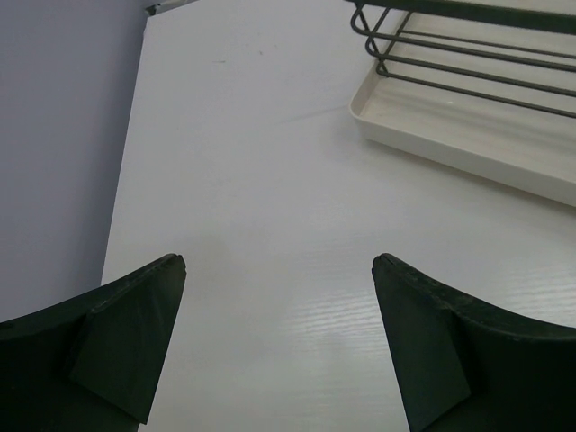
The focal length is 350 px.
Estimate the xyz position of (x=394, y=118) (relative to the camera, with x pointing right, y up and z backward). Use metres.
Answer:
(0.090, 0.089, -0.303)

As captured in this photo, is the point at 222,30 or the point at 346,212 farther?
the point at 222,30

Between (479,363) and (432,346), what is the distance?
23mm

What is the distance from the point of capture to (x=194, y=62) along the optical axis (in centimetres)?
44.6

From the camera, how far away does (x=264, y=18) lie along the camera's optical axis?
0.435 metres

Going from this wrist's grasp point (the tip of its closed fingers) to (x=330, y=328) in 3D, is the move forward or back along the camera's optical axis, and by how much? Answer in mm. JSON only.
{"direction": "forward", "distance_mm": 127}

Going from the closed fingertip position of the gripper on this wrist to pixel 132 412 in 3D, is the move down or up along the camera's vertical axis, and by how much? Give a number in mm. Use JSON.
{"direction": "down", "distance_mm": 40}

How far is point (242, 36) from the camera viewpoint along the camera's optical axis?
436mm

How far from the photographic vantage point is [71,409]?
0.249 feet

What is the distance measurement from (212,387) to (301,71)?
32.5cm

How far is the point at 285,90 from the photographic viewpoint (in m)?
0.381

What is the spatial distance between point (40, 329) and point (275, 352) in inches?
9.11

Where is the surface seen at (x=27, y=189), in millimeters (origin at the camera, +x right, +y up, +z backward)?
(-257, 31, -340)

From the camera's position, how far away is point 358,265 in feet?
0.946

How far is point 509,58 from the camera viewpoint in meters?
0.249

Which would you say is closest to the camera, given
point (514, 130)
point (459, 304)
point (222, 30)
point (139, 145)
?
point (459, 304)

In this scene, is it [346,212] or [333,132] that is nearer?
[346,212]

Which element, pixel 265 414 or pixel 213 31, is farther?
pixel 213 31

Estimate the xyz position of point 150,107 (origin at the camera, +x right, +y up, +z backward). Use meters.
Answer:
(-0.176, 0.143, -0.441)

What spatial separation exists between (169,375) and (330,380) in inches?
5.63

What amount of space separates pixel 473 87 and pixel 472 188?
0.271ft

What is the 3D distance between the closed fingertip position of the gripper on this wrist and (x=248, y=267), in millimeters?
174

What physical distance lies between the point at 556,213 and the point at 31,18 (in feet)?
1.716

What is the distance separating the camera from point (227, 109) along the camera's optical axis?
398 millimetres

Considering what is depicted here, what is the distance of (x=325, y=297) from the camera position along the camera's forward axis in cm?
28.7

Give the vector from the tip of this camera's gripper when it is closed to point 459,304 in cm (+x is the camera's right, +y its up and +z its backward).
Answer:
(4.8, -0.5, 6.2)

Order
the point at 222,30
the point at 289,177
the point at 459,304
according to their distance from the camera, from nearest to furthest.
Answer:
the point at 459,304
the point at 289,177
the point at 222,30
